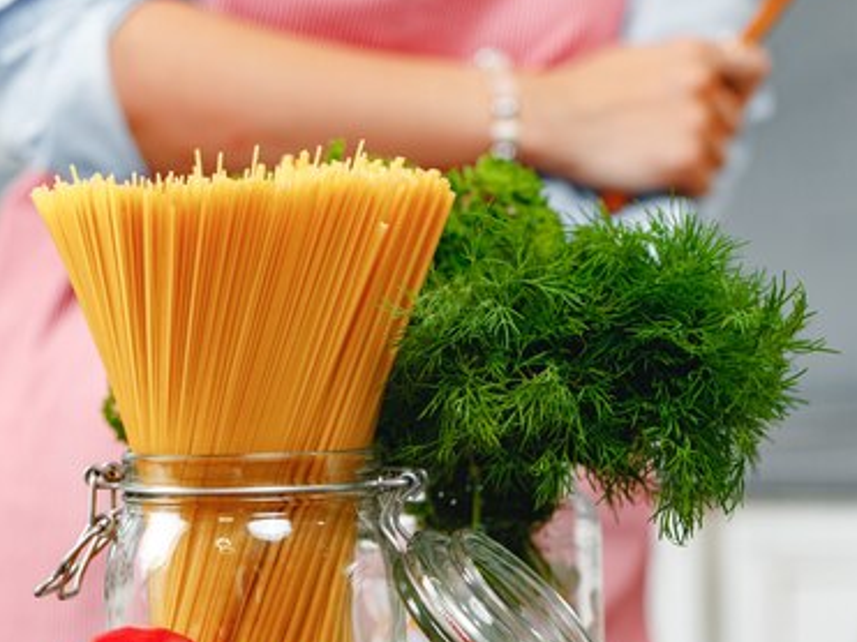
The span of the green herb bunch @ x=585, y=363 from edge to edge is 0.17 m.
